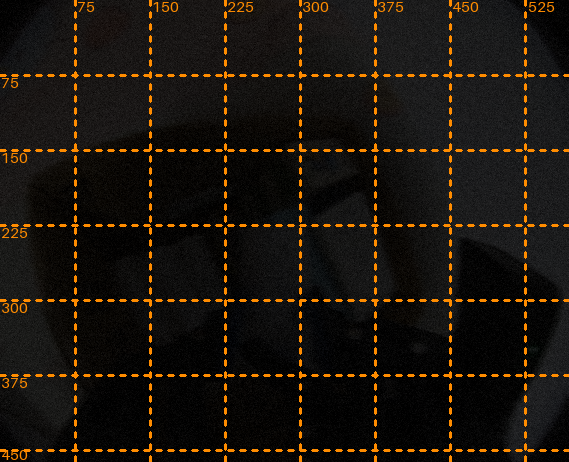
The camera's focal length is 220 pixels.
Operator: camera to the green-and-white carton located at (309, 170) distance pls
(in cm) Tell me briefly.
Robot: Somewhere near 18.4cm.
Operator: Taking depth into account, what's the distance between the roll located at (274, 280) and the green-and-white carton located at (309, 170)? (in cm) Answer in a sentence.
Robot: It's about 11.0cm.
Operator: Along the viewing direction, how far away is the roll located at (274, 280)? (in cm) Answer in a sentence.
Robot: It's roughly 11.8cm from the lens.
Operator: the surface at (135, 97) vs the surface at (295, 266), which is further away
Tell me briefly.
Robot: Looks like the surface at (135, 97).
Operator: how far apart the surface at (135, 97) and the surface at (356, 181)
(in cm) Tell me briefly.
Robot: Just about 35.2cm.
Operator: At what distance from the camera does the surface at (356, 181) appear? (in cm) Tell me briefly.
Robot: Roughly 23.4cm.
